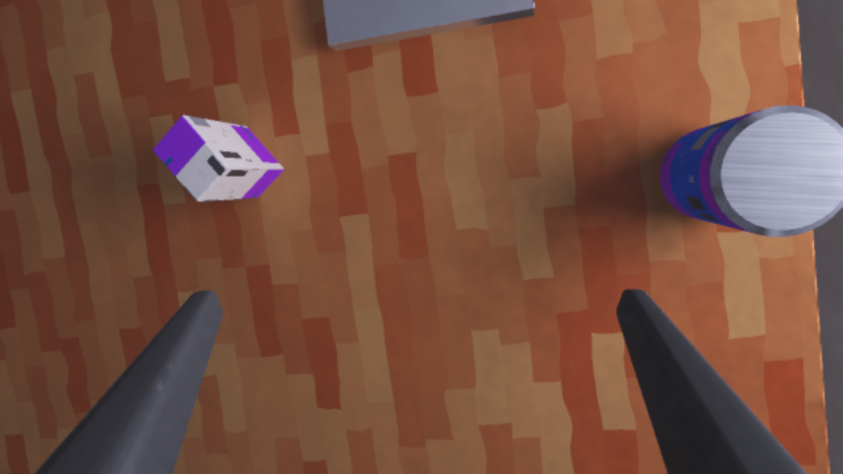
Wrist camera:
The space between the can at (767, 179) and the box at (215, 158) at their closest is 0.299 m.
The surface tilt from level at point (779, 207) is 0 deg.
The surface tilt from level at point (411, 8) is 0 deg.
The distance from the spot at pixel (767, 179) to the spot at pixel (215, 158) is 0.336 m.
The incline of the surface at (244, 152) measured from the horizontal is 90 deg.
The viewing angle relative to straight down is 14 deg.
